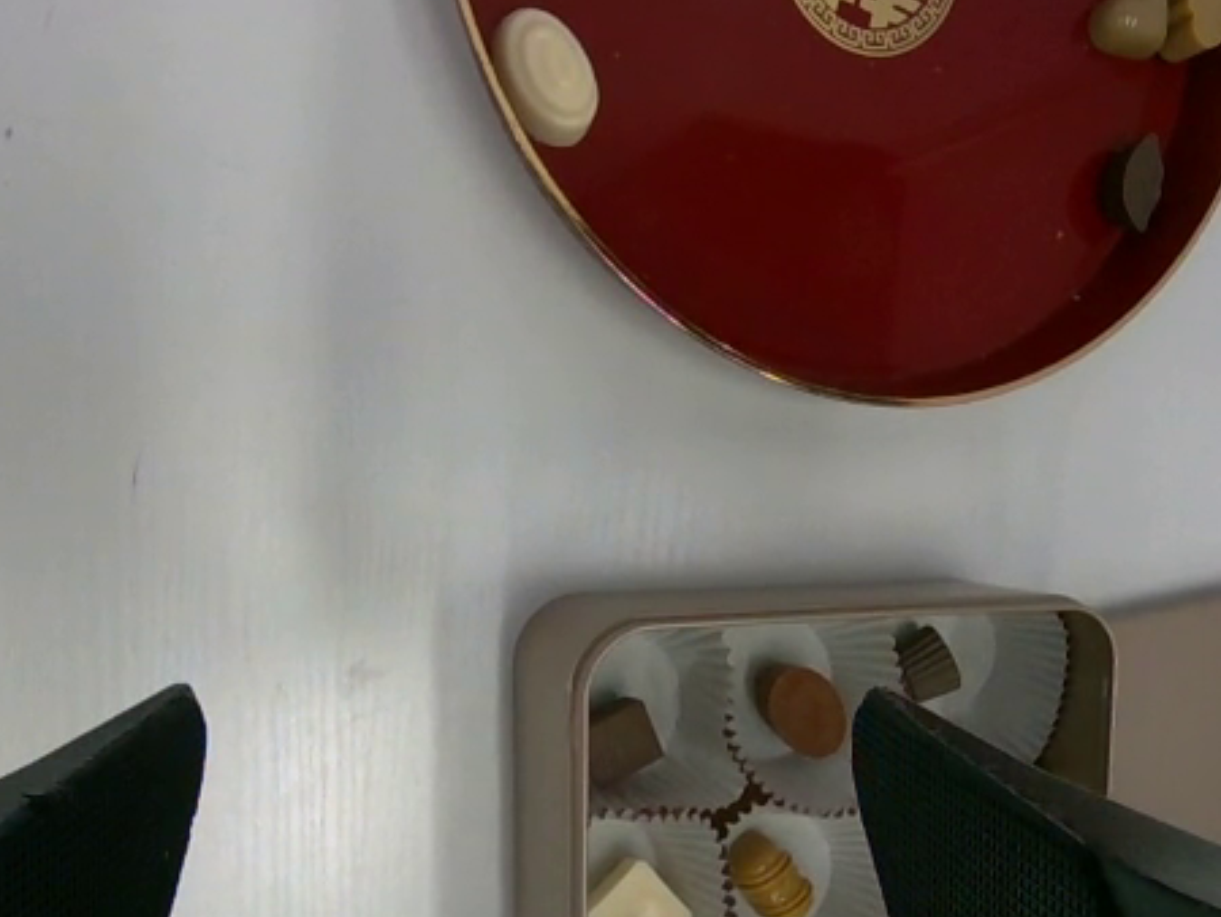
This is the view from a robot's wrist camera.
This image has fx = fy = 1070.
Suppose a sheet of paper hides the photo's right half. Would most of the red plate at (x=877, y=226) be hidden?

Yes.

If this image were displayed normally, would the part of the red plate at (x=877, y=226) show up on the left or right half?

Right.

